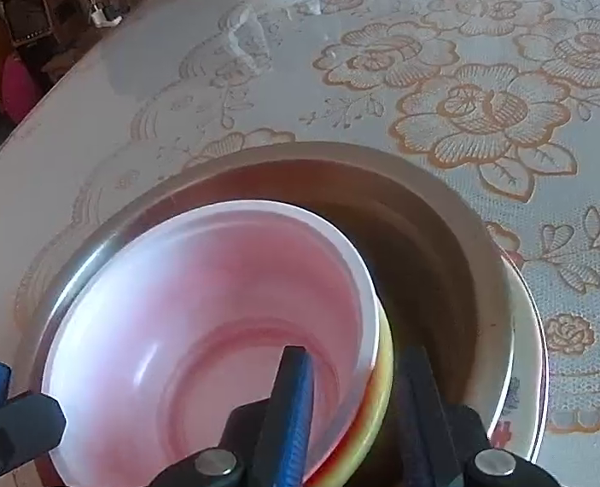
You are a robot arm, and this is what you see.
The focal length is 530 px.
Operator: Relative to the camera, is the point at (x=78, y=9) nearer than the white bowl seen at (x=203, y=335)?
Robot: No
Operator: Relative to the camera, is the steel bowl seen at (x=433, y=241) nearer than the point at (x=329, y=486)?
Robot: No
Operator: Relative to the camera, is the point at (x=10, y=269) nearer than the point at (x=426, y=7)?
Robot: Yes
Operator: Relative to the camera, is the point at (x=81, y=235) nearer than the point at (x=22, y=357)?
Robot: No
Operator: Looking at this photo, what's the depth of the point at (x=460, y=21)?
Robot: 38.8 cm
